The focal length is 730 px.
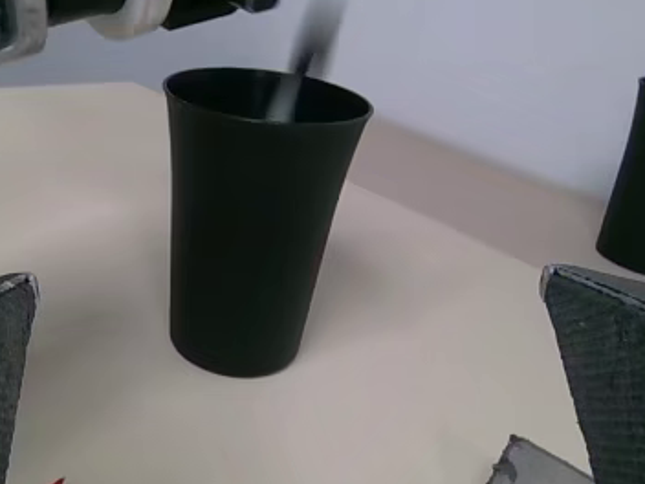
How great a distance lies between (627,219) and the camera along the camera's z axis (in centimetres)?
50.0

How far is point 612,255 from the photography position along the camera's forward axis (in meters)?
0.509

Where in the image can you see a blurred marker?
(308, 48)

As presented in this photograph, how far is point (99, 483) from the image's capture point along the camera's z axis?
0.749ft

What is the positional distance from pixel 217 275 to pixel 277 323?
36 millimetres

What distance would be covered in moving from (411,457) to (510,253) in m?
0.237

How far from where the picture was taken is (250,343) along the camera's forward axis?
29.5 cm

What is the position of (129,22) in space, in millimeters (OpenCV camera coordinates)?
(-57, -65, 211)

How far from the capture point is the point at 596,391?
0.094 metres

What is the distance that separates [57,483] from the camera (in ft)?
0.717

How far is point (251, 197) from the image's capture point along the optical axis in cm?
26.0

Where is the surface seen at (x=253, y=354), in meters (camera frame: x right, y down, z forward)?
(-0.029, 0.047, 0.298)

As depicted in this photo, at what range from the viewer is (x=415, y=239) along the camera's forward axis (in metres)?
0.475

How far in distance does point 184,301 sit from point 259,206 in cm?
5.7
